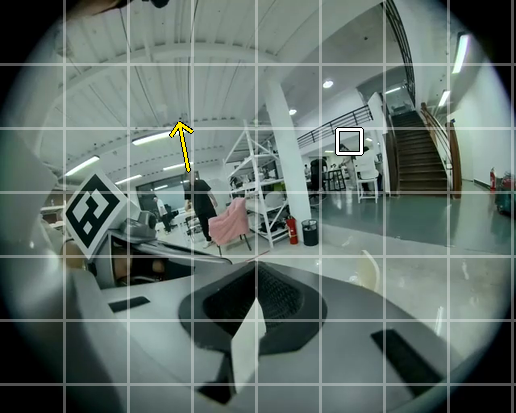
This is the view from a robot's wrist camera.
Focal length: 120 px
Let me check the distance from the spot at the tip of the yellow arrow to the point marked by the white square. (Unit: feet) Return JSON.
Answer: {"result_ft": 25.7}
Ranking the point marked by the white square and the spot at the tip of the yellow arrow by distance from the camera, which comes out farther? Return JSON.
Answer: {"result": "point marked by the white square"}
